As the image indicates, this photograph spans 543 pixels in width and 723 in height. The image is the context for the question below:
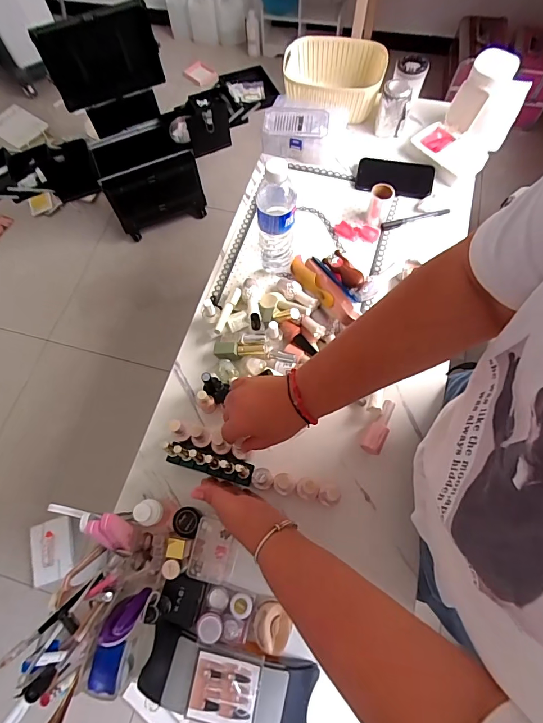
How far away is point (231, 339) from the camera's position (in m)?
0.653

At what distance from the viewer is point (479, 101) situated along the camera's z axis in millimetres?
763

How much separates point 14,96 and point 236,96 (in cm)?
124.1

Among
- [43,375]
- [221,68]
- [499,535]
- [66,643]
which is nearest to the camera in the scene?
[499,535]

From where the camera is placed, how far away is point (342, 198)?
79.7 cm

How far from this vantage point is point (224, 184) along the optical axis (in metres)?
1.602

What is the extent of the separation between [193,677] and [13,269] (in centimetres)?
168.3

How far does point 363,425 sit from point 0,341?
4.968ft

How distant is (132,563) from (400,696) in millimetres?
330

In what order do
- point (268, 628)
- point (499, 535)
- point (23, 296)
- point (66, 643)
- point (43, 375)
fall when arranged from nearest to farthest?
point (499, 535), point (66, 643), point (268, 628), point (43, 375), point (23, 296)

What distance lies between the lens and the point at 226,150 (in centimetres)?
146.4

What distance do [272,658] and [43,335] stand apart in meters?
1.446

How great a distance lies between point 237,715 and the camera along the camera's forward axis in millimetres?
449

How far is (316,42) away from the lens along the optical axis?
2.711 ft

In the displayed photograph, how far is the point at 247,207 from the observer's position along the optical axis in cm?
79.0

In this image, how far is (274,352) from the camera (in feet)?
2.125

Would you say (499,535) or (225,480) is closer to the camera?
(499,535)

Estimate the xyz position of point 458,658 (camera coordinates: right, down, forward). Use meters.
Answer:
(0.150, 0.239, 0.326)

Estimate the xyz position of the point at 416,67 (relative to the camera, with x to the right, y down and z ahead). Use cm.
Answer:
(29.5, -60.4, 80.0)

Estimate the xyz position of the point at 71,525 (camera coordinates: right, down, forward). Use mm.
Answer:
(-656, 534, 1264)

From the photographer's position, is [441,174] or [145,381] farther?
[145,381]

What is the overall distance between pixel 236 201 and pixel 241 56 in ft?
3.532

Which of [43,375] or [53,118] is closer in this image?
[43,375]
